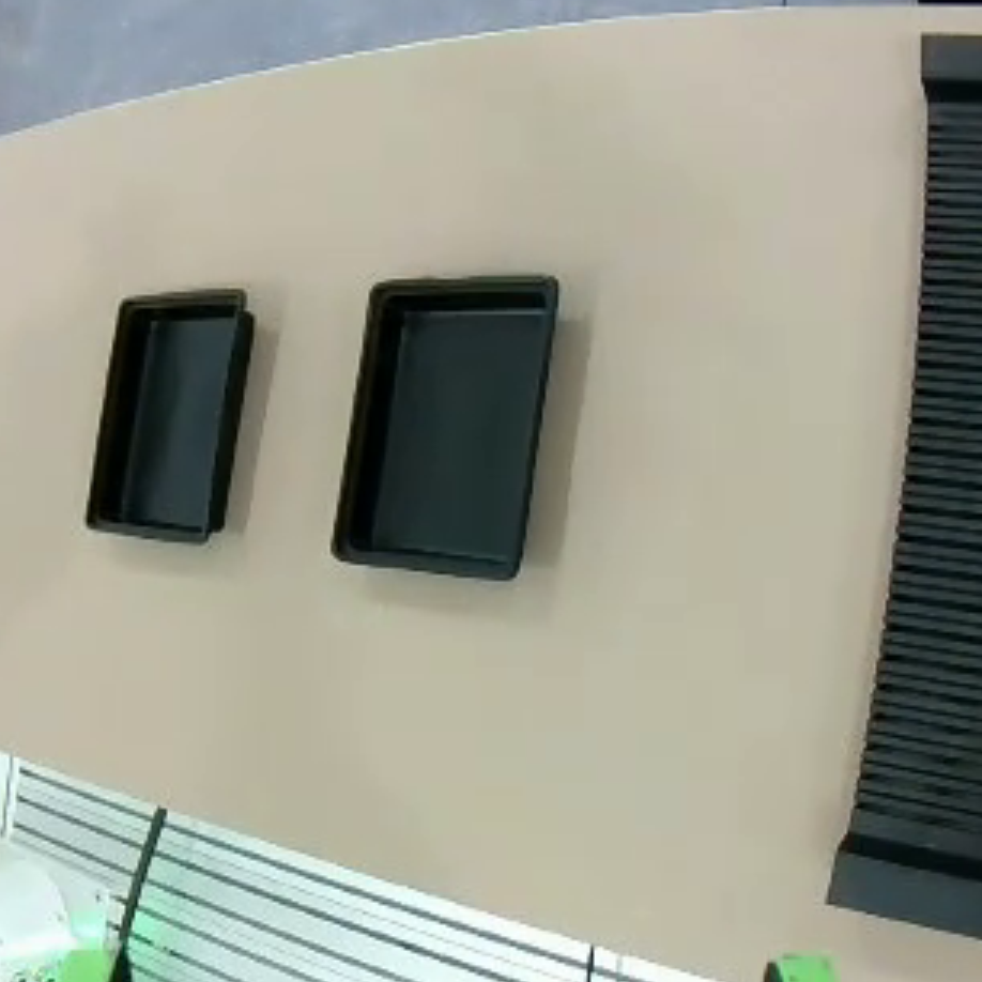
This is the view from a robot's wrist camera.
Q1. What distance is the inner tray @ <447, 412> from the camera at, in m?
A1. Approx. 0.75 meters.

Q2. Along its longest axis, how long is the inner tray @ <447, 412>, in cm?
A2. Approx. 19 centimeters.

